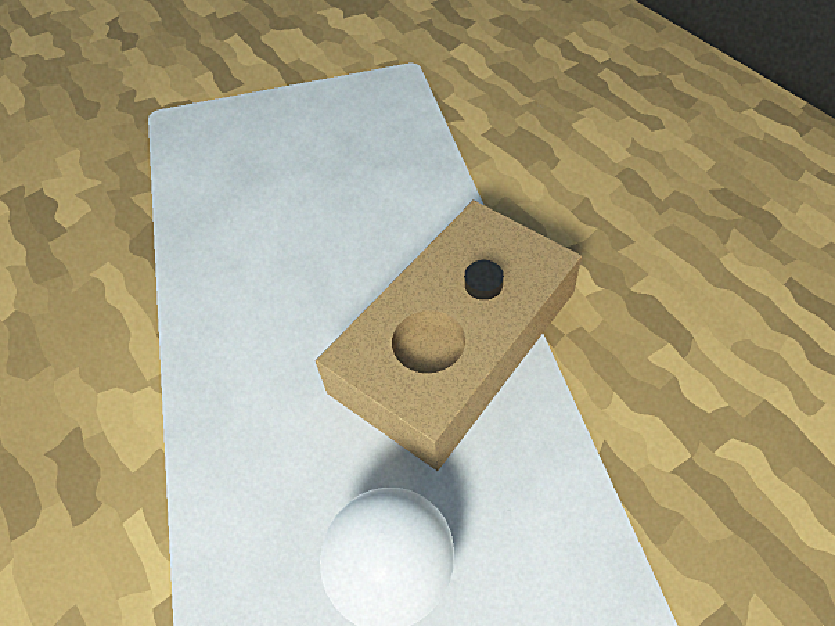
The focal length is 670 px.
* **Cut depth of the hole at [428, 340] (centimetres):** 1.4 cm
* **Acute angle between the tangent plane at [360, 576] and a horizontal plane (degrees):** 34 deg
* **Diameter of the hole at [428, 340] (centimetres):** 3.8 cm
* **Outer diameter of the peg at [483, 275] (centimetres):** 2.1 cm
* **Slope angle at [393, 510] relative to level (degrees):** 26 deg
